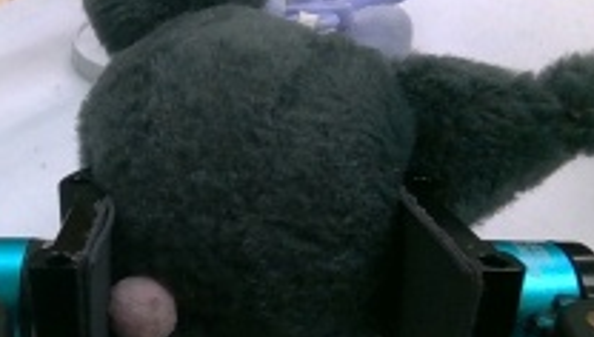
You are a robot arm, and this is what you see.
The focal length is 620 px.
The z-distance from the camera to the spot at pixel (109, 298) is 7.7 cm.
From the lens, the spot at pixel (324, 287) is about 8.1 cm away.
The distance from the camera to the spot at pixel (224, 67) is 8.2 cm.
